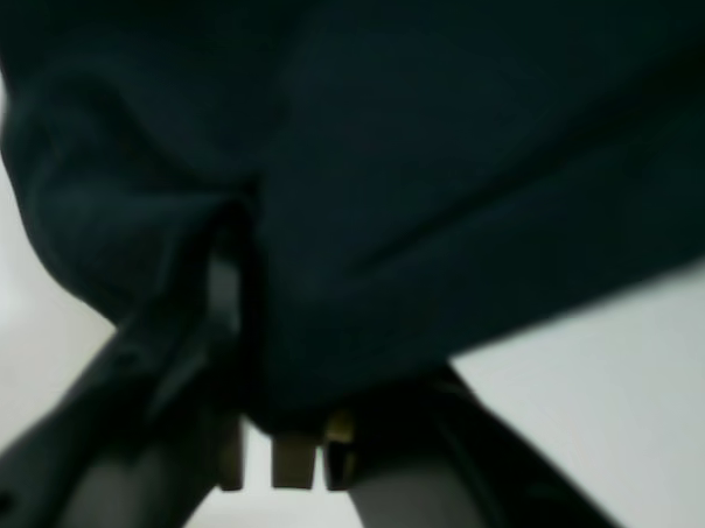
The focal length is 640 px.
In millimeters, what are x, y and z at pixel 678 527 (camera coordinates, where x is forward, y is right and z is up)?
(171, 84, -69)

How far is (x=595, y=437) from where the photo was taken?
16.9cm

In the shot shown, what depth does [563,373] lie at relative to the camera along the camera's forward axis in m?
0.166

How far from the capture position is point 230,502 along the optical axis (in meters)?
0.206

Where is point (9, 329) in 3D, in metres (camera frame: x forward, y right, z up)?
(0.214, -0.123, -0.023)

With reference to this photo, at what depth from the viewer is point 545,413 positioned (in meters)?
0.170

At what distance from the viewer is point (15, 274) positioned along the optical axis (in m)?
0.207

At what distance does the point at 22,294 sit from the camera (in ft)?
0.682

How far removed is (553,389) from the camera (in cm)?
16.8

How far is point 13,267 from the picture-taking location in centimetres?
20.6

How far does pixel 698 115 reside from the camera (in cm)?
13.5

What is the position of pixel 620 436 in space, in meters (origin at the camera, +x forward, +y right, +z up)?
(0.168, 0.067, -0.044)
